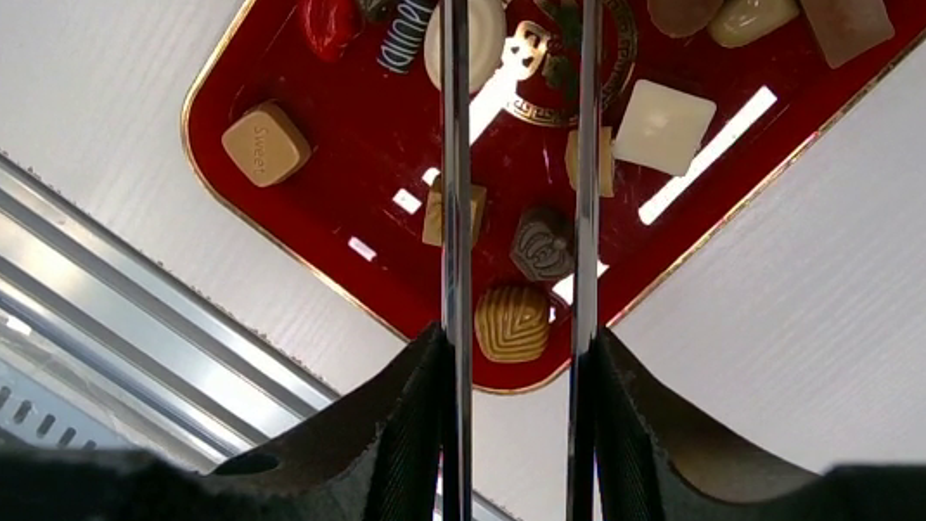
**To get my fingers lined up with the tray near x=305, y=75, which way and how far do I move sideways?**
Left: 7.8 cm

**How far forward of the tool tip is the tray near x=305, y=75, along the tool axis?**
Approximately 12.2 cm

